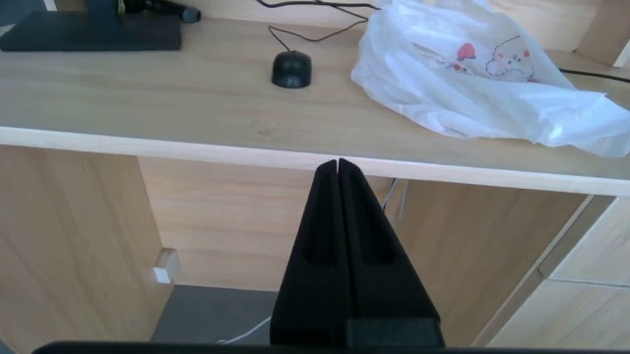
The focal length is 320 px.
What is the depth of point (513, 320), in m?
0.418
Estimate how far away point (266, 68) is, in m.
0.450
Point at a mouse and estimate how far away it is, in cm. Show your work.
Location: (291, 63)
Endpoints: (273, 69), (311, 69)
Apparent span = 311 - 273 = 38 px
Physical span: about 4.8 cm
Distance = focal length * physical span / apparent span = 320 * 4.8 / 38 = 40.4 cm
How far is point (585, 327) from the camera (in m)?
0.428
